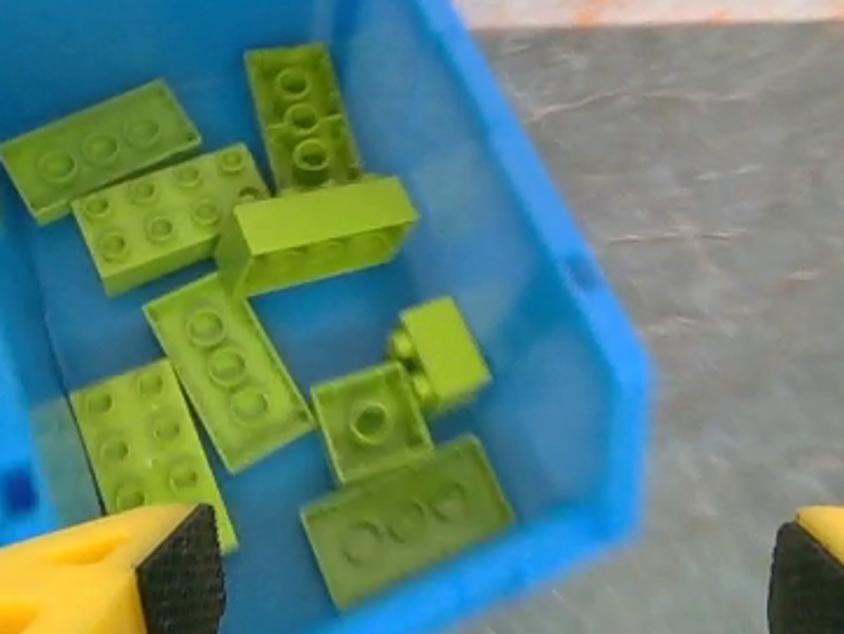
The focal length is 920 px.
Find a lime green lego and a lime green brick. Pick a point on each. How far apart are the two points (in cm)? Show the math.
Lime green lego: pixel (136, 131), depth ~ 33.8 cm
Lime green brick: pixel (152, 224), depth ~ 31.3 cm
Offset in the image plane ~ 3.7 cm
Depth offset = 33.8 - 31.3 = 2.5 cm
Straight-line distance = sqrt(offset in the image plane**2 + depth offset**2) = sqrt(3.7**2 + 2.5**2) = 4.5 cm
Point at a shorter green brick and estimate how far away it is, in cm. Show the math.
Location: (374, 430)
Edges: (355, 373), (387, 470)
Size in the image = sqrt((387 - 355)**2 + (470 - 373)**2) = 102 px
Physical size ~ 3.3 cm
Distance from the camera = focal length * physical size / size in the image = 920 * 3.3 / 102 = 29.8 cm
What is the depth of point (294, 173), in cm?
33.9
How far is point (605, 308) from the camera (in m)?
0.24
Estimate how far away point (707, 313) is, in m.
0.38
